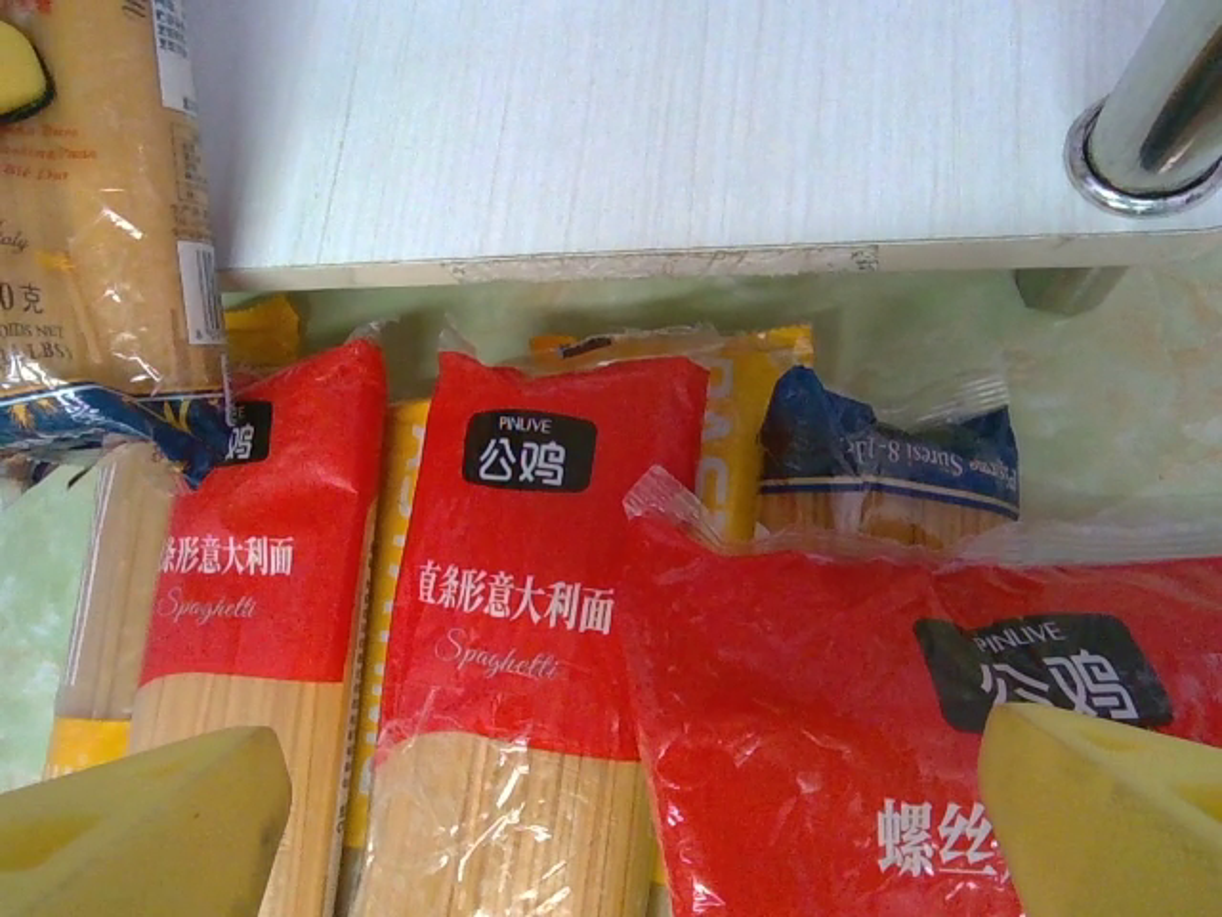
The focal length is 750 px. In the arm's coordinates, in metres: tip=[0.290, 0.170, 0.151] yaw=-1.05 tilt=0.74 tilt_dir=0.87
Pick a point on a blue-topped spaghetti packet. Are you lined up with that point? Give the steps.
Blue-topped spaghetti packet: at (888, 449)
Going straight down, the gripper lands at: (711, 717)
Error right in the picture ~ 0.039 m
Error up in the picture ~ 0.060 m
Picture right, in the arm's axes = (cos(yaw), sin(yaw)) = (cos(-1.05), sin(-1.05)) = (0.498, -0.867)
Picture up, in the arm's axes = (-sin(yaw), cos(yaw)) = (0.867, 0.498)
Move = error right * picture right + error up * picture up = 0.039 * (0.498, -0.867) + 0.060 * (0.867, 0.498) = (0.071, -0.004) m
Goal = tip + move = (0.290, 0.170) + (0.071, -0.004) = (0.361, 0.166) m
Distance to move = sqrt(0.071**2 + (-0.004)**2) = 0.071 m
Lined up (within 0.02 m)? 0.071 >= 0.02, so no
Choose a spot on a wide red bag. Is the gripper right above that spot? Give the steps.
Wide red bag: at (841, 726)
Going straight down, the gripper lands at: (711, 717)
Error right in the picture ~ 0.023 m
Error up in the picture ~ -0.002 m
Picture right, in the arm's axes = (cos(yaw), sin(yaw)) = (cos(-1.05), sin(-1.05)) = (0.498, -0.867)
Picture up, in the arm's axes = (-sin(yaw), cos(yaw)) = (0.867, 0.498)
Move = error right * picture right + error up * picture up = 0.023 * (0.498, -0.867) + (-0.002) * (0.867, 0.498) = (0.010, -0.021) m
Goal = tip + move = (0.290, 0.170) + (0.010, -0.021) = (0.300, 0.149) m
Distance to move = sqrt(0.010**2 + (-0.021)**2) = 0.023 m
Lined up (within 0.02 m)? 0.023 >= 0.02, so no
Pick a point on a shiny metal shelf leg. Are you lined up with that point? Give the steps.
Shiny metal shelf leg: at (1165, 106)
Going straight down, the gripper lands at: (711, 717)
Error right in the picture ~ 0.095 m
Error up in the picture ~ 0.111 m
Picture right, in the arm's axes = (cos(yaw), sin(yaw)) = (cos(-1.05), sin(-1.05)) = (0.498, -0.867)
Picture up, in the arm's axes = (-sin(yaw), cos(yaw)) = (0.867, 0.498)
Move = error right * picture right + error up * picture up = 0.095 * (0.498, -0.867) + 0.111 * (0.867, 0.498) = (0.144, -0.027) m
Goal = tip + move = (0.290, 0.170) + (0.144, -0.027) = (0.434, 0.143) m
Distance to move = sqrt(0.144**2 + (-0.027)**2) = 0.147 m
Lined up (within 0.02 m)? 0.147 >= 0.02, so no
